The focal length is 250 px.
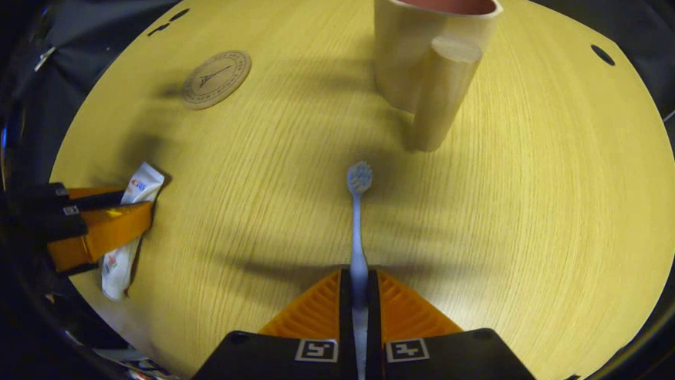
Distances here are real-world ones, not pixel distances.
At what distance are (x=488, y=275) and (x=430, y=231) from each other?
53 mm

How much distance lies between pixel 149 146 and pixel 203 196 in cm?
12.1

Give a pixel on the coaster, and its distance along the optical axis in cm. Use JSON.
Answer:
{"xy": [217, 80], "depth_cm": 22.0}

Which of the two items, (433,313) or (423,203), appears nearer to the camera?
(433,313)

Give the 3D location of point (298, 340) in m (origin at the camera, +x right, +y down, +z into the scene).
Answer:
(-0.014, 0.059, 0.069)

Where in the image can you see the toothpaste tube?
[119, 270]

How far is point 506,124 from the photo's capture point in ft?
0.503

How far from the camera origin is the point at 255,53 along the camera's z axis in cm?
22.4

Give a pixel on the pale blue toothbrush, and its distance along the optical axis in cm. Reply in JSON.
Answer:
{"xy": [356, 214], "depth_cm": 15.3}

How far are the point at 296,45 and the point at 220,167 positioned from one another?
0.161m

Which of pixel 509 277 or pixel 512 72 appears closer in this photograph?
pixel 509 277

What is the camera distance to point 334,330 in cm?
8.2

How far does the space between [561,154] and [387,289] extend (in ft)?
0.582

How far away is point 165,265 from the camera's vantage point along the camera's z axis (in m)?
0.167

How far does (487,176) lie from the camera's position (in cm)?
14.6

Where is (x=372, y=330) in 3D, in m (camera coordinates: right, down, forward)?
(0.012, 0.063, 0.082)

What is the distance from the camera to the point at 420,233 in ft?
0.474

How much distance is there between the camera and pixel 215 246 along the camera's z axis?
164 mm

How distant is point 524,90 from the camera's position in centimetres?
15.8

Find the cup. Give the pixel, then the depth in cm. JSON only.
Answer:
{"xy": [423, 41], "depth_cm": 10.1}

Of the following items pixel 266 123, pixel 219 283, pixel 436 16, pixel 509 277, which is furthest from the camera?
pixel 266 123
